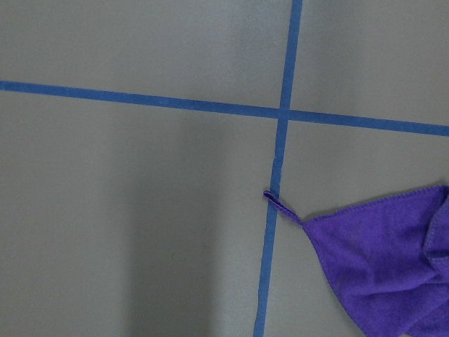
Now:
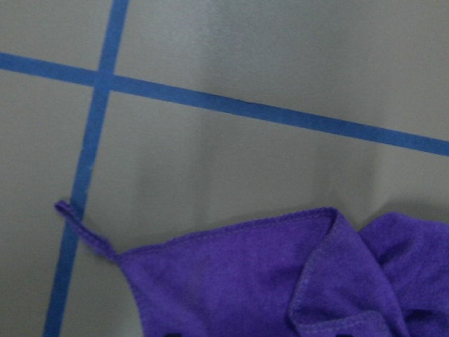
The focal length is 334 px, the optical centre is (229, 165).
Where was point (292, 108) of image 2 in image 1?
[409, 120]
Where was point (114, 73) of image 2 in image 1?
[290, 108]
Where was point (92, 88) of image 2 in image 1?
[277, 119]
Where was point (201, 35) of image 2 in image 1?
[343, 78]
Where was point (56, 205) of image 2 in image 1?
[264, 193]
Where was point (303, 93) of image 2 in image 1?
[416, 109]
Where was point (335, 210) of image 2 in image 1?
[447, 187]
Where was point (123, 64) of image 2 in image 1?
[295, 102]
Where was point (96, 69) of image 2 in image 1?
[278, 107]
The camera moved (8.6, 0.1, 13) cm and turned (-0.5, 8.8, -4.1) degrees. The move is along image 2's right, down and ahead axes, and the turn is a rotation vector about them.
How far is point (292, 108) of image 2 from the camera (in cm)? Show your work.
Same point in image 1: (409, 120)
Lens distortion: small
With the camera's turn undone = (409, 120) rotated by (0.5, -8.8, 4.1) degrees = (350, 131)
Disparity in x = 350 - 292 = 58 px
Pixels from centre = 350 - 229 = 121 px
Depth = (focal length · move right - pixels from centre · move ahead) / disparity = (334 · 8.6 - 121 · 13) / 58 = (2872.4 - 1573) / 58 = 1299.4 / 58 = 22.4 cm
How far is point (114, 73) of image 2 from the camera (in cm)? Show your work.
Same point in image 1: (290, 108)
Lens distortion: small
With the camera's turn undone = (290, 108) rotated by (0.5, -8.8, 4.1) degrees = (242, 109)
Disparity in x = 242 - 114 = 128 px
Pixels from centre = 242 - 229 = 13 px
Depth = (focal length · move right - pixels from centre · move ahead) / disparity = (334 · 8.6 - 13 · 13) / 128 = (2872.4 - 169) / 128 = 2703.4 / 128 = 21.1 cm
